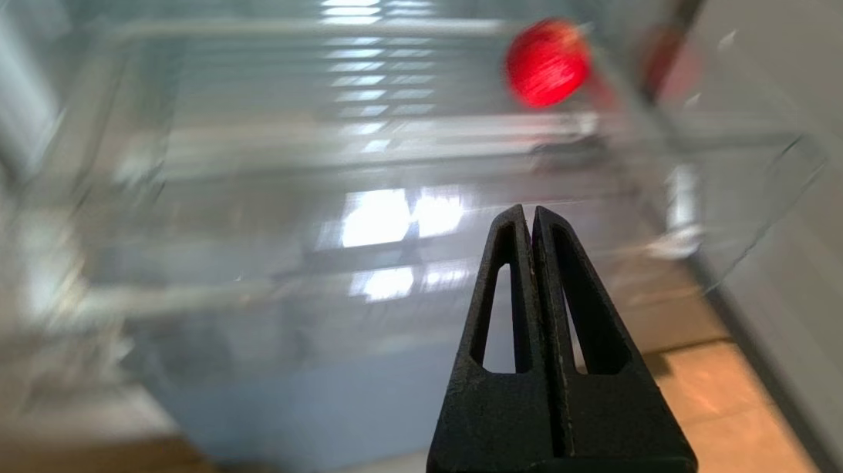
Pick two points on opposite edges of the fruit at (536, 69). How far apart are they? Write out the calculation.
Physical size ≈ 8.2 cm
Edge pixels: (509, 87), (585, 40)
Size in the image = √((585 - 509)² + (87 - 40)²) = 89 px
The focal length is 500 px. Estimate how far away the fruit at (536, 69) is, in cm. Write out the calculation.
Distance = focal length × physical size / size in the image = 500 × 8.2 / 89 = 46.1 cm
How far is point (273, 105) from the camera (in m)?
0.458
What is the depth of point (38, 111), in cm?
38.7
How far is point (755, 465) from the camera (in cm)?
122.4
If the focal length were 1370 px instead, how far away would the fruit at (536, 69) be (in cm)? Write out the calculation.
Distance = focal length × physical size / size in the image = 1370 × 8.2 / 89 = 126.2 cm
